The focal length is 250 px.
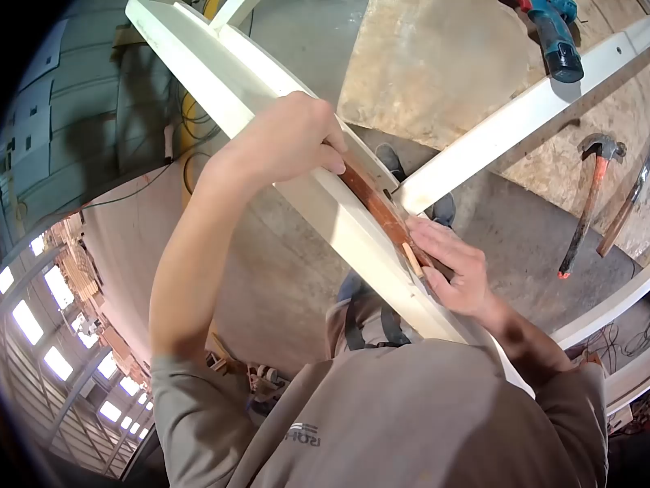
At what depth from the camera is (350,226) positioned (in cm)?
26.0

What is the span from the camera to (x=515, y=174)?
27.5cm

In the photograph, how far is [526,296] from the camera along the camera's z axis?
1.18 meters

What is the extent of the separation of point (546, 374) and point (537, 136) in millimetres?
358

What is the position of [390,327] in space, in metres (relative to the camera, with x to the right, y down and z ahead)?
(0.109, 0.142, 0.398)

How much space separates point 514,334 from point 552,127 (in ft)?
1.02

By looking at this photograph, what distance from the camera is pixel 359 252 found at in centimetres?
27.1

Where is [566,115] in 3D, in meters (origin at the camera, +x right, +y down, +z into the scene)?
(0.336, -0.196, 0.196)

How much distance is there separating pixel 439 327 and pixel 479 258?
0.10 m

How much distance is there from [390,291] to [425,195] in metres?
0.14

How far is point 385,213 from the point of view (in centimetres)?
27.8

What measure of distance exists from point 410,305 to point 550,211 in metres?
1.32

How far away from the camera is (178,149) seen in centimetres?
162.4

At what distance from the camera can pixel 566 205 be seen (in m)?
0.25

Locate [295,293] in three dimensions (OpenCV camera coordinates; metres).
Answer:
(-0.231, 0.372, 1.862)

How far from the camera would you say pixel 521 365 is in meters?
0.27

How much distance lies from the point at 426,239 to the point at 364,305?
0.29 meters

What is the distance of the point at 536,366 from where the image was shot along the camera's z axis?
242mm
